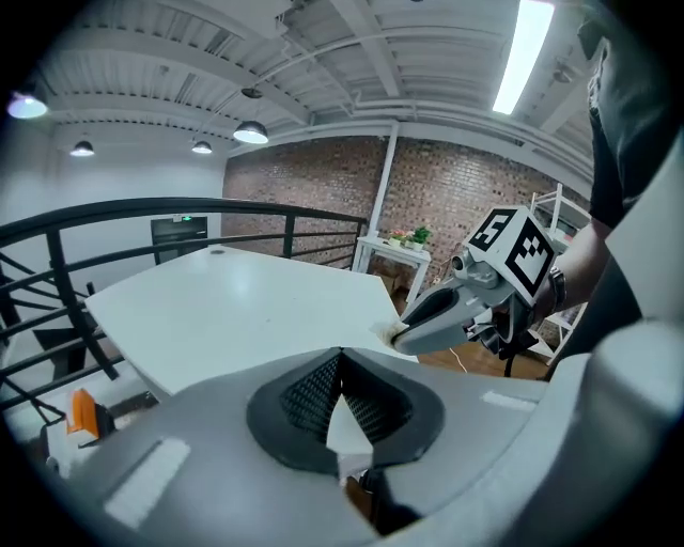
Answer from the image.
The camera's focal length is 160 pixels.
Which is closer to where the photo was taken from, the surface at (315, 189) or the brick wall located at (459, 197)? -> The brick wall located at (459, 197).
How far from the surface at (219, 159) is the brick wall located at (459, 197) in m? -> 6.26 meters.
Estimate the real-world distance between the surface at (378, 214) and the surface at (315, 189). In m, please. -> 1.38 meters.
